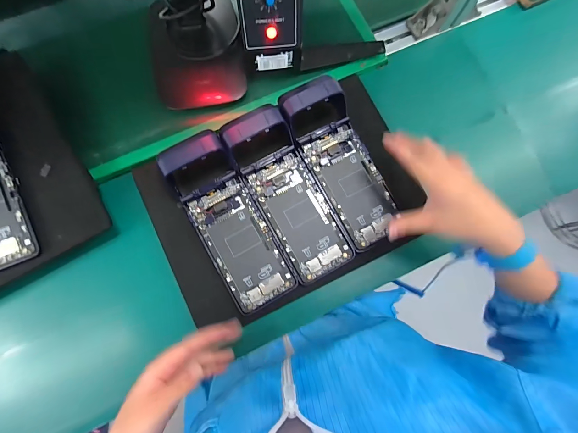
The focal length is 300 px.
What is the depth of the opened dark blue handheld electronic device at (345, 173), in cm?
37.5
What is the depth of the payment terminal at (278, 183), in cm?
36.6
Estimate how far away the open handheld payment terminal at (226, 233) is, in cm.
35.8
